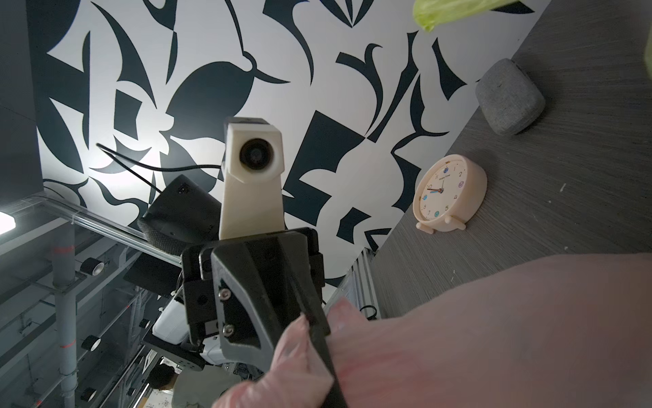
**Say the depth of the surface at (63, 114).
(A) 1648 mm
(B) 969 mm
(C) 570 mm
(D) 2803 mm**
(C) 570 mm

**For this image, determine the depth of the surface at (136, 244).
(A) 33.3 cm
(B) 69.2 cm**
(B) 69.2 cm

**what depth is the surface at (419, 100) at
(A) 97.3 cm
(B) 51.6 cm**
(B) 51.6 cm

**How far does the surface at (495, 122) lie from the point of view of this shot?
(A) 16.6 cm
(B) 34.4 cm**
(B) 34.4 cm

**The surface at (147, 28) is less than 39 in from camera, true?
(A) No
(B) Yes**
(B) Yes

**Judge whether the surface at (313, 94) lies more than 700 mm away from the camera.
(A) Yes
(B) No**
(B) No

